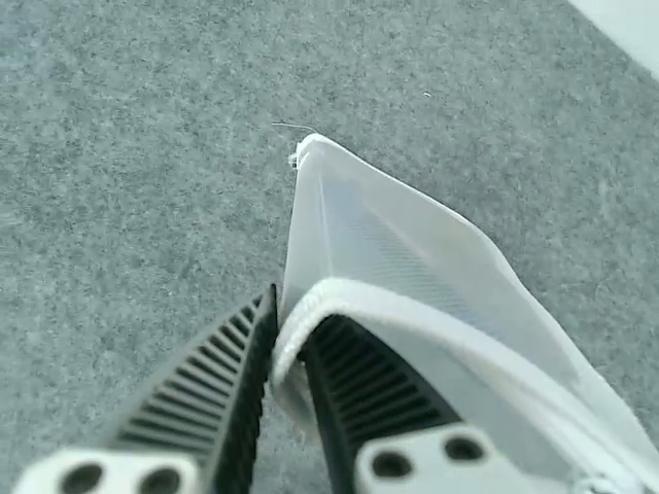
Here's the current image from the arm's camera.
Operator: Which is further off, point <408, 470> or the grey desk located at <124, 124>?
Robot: Of point <408, 470> and the grey desk located at <124, 124>, the one with the larger depth is the grey desk located at <124, 124>.
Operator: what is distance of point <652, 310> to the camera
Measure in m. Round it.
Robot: The estimated depth of point <652, 310> from the camera is 0.32 m.
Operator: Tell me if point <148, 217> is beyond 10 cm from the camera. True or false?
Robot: true
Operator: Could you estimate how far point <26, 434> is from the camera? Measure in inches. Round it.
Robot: Point <26, 434> has a depth from the camera of 9 in.
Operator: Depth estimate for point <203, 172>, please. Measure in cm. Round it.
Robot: In this image, the depth of point <203, 172> is roughly 27 cm.
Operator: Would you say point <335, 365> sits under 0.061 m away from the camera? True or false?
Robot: false
